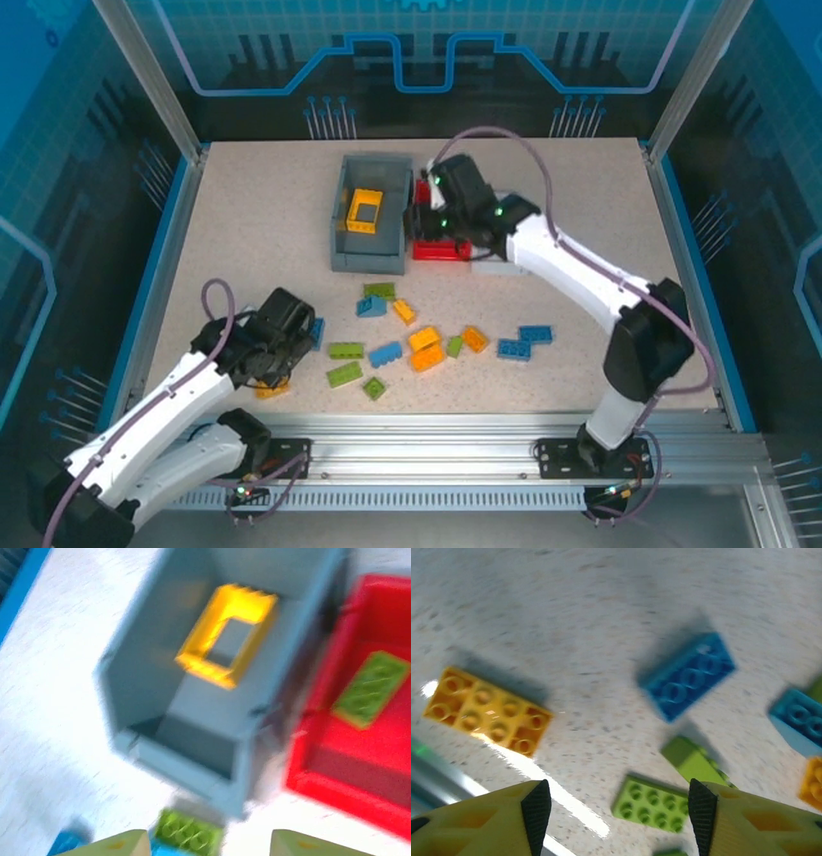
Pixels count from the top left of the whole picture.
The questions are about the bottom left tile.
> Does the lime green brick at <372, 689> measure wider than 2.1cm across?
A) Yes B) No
A)
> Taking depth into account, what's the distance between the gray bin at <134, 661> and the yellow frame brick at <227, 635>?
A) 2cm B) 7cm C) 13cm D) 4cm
C)
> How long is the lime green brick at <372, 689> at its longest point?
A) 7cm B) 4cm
A)
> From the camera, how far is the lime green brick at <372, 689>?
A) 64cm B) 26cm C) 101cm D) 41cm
B)
